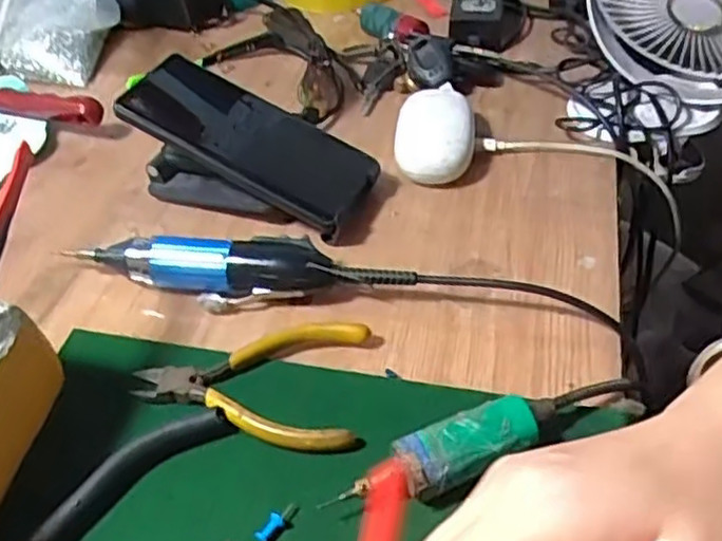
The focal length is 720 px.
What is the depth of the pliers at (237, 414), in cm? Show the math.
Edges: (131, 393), (371, 333)
Physical size across the view ≈ 13.0 cm
Apparent size = √((371 − 131)² + (393 − 333)²) = 247 px
Depth = focal length × physical size / apparent size = 720 × 13.0 / 247 = 37.9 cm
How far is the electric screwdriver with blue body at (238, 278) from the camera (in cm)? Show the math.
Edges: (63, 253), (415, 282)
Physical size across the view ≈ 21.5 cm
Apparent size = √((415 − 63)² + (282 − 253)²) = 353 px
Depth = focal length × physical size / apparent size = 720 × 21.5 / 353 = 43.9 cm
